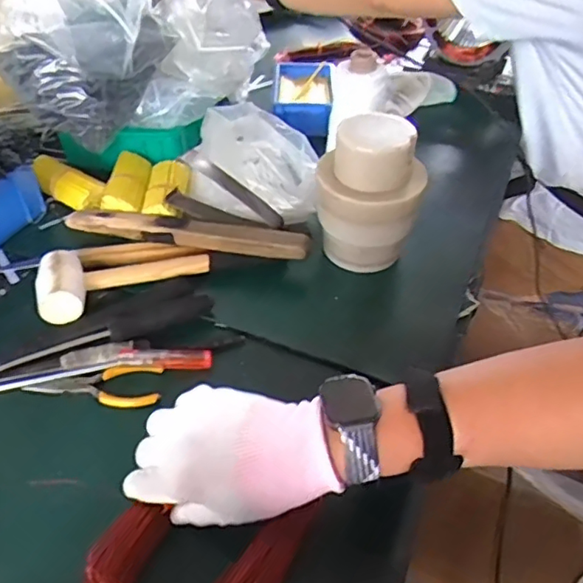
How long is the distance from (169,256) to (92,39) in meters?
0.26

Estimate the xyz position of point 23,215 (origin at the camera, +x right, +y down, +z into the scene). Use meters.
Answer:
(-0.322, -0.092, 0.684)

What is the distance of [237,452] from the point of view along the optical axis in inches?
14.38

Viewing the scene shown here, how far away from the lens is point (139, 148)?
2.414 feet

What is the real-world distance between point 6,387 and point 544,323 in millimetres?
864

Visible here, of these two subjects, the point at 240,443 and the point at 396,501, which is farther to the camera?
the point at 396,501

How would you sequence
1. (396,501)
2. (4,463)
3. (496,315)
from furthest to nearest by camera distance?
(496,315), (4,463), (396,501)

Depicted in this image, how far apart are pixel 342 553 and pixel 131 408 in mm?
216

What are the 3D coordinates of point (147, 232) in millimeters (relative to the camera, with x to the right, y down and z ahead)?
(-160, -65, 632)

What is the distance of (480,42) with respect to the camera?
0.86m

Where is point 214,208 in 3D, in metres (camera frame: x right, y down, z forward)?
(-0.089, -0.096, 0.659)

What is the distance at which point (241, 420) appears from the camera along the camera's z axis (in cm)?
39.0

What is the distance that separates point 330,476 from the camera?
36.4 cm

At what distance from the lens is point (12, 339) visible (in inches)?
21.71

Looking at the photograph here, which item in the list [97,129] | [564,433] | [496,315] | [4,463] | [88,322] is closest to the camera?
[564,433]

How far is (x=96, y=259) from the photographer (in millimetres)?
617

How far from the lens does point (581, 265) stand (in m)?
1.00

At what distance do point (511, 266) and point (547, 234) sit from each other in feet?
0.28

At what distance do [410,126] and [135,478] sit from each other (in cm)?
40.0

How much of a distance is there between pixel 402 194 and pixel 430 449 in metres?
0.28

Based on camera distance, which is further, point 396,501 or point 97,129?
point 97,129

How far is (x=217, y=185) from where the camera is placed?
64.2 centimetres

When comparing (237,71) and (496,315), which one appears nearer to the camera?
(237,71)
